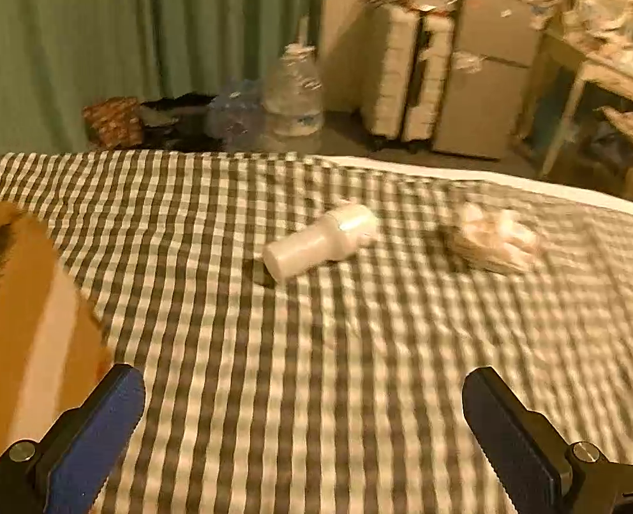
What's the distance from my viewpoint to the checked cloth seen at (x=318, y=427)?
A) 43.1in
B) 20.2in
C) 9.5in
C
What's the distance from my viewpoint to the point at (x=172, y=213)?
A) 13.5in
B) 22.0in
A
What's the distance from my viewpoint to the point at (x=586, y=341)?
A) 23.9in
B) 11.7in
B
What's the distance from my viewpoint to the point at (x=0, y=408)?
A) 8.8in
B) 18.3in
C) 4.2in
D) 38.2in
C
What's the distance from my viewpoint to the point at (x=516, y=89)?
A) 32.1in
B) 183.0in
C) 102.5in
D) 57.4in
D
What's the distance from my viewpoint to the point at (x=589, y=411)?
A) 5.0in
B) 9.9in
B
